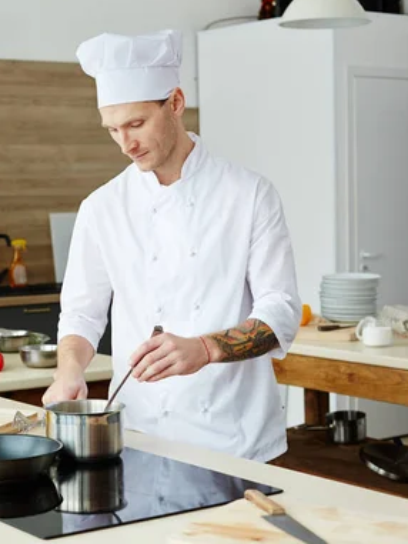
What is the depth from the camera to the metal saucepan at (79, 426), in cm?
252.7
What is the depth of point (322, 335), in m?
5.020
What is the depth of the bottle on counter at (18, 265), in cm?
754.7
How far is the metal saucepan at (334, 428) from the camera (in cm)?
483.6
